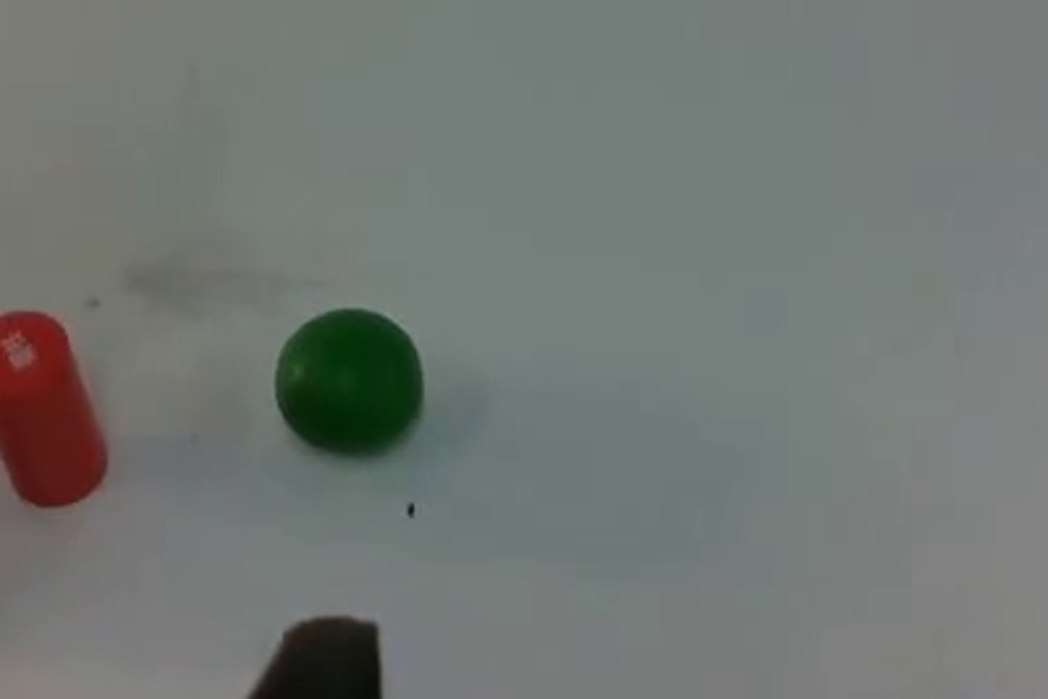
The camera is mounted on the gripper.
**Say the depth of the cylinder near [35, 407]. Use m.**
The cylinder near [35, 407] sits about 0.441 metres away.

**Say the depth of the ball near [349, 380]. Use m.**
The ball near [349, 380] sits about 0.466 metres away.

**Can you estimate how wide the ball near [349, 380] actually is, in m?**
I'd put it at 0.044 metres.

